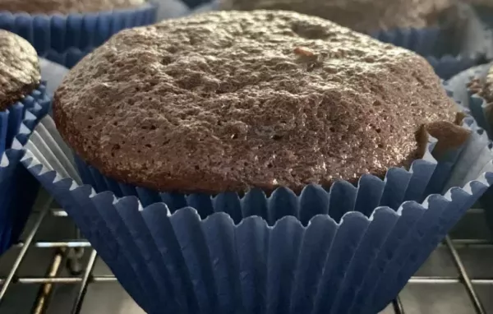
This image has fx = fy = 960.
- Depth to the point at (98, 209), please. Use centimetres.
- About 15.7 cm from the camera.
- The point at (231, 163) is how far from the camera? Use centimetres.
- 15.5 cm from the camera.
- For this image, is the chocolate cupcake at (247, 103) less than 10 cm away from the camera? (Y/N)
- N.
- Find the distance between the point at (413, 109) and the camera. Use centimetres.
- Somewhere near 16.9 cm.
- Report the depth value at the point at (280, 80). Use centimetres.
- Somewhere near 16.6 cm.
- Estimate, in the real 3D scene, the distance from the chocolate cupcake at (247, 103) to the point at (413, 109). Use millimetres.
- I get 30 mm.
